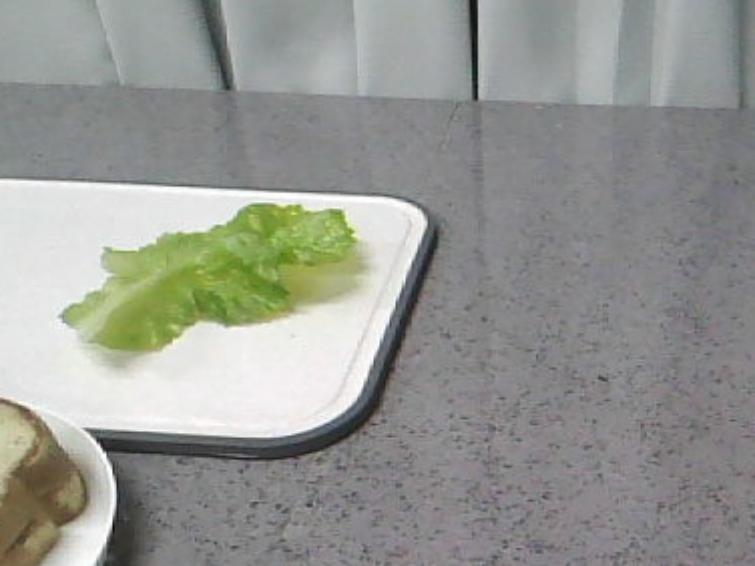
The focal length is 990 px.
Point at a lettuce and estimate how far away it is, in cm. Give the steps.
Location: (235, 273)
Edges: (64, 322), (352, 234)
Size in pixels = √((352 − 64)² + (322 − 234)²) = 301 px
Real size ≈ 15.0 cm
Distance = focal length × real size / size in pixels = 990 × 15.0 / 301 = 49.3 cm
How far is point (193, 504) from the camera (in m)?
0.407
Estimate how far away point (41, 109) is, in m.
0.753
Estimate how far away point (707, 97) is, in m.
0.760
